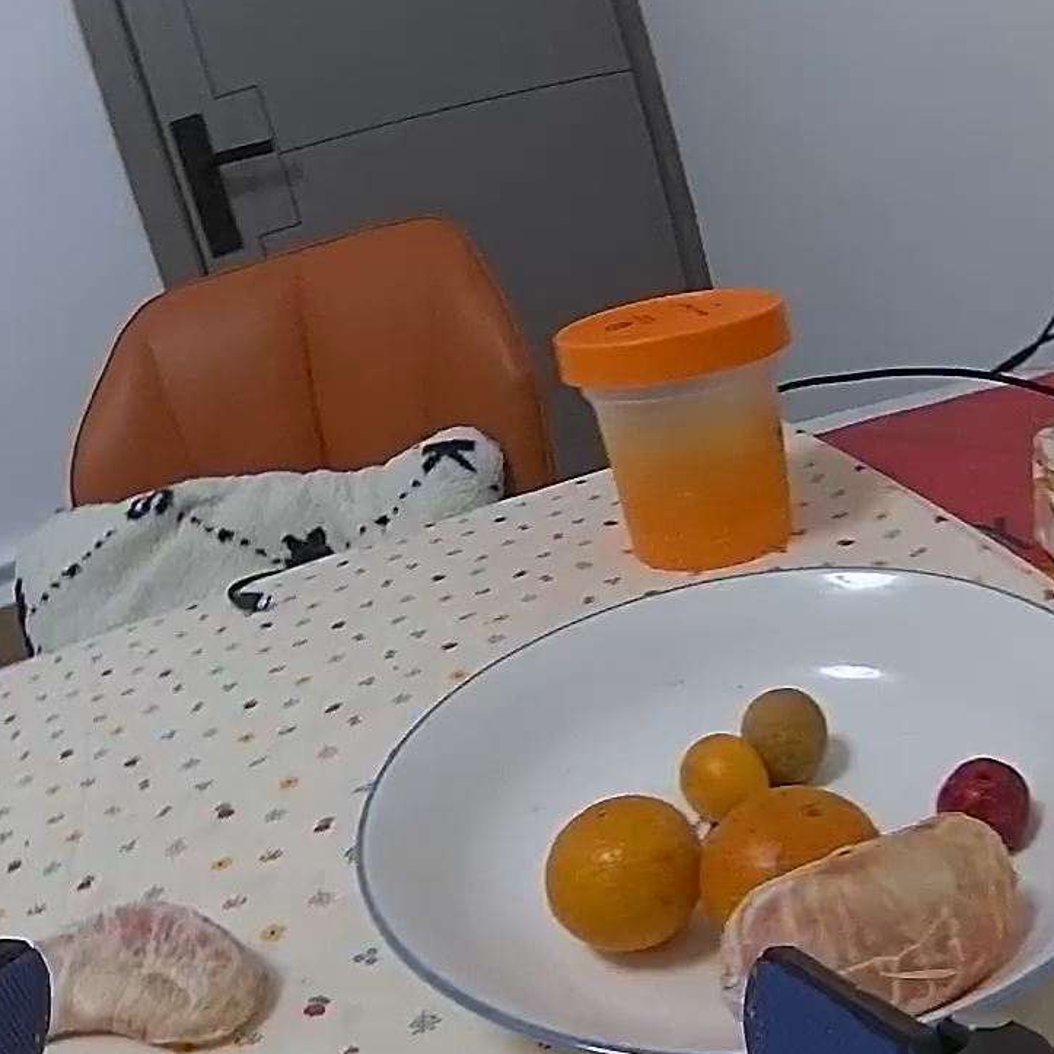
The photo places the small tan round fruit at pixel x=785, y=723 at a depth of 28 cm.
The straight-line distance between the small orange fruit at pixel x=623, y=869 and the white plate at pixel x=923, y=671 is 13 cm.
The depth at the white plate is 29 cm.
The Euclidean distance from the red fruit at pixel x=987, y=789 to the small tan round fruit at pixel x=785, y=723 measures 6 cm.
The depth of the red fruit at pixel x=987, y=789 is 23 cm.
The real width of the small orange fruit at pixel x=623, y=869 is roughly 4 cm.
